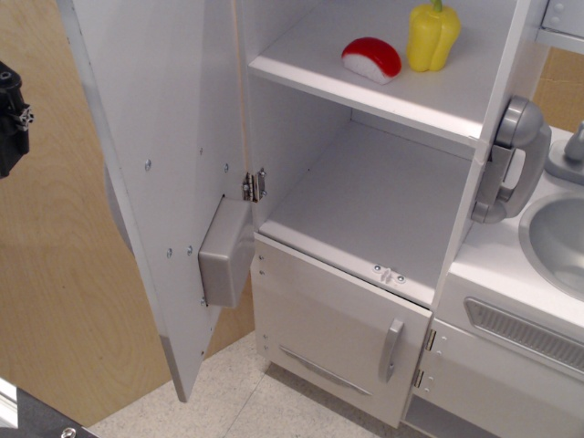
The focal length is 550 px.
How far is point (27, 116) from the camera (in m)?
0.291
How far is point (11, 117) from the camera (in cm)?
28.5
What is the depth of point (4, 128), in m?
0.290
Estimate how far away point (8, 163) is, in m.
0.308
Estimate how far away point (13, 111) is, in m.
0.285
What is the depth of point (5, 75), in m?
0.275
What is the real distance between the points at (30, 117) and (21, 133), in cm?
2.9
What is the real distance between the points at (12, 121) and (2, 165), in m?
0.031
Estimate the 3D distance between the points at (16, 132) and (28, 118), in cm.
3.1
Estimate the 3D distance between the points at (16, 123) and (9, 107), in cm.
0.9
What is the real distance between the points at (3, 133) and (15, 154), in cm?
3.3
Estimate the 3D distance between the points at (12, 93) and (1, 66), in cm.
1.6
